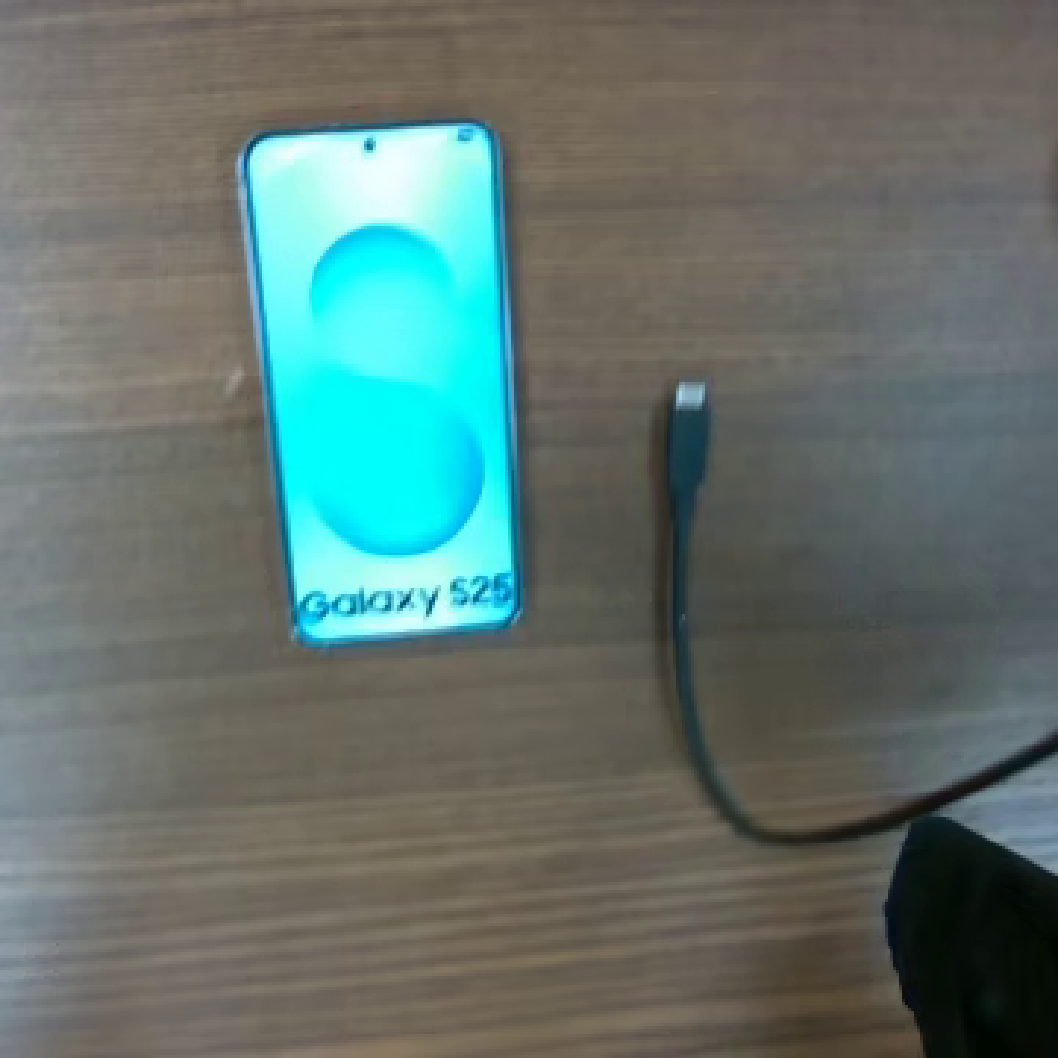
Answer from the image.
Edge to edge, how wide is the phone?
Looks like 7.0 centimeters.

Work out how far the phone is from the camera's viewpoint.
About 26.1 centimeters.

Can you estimate how long the phone is?
Probably 14.4 centimeters.

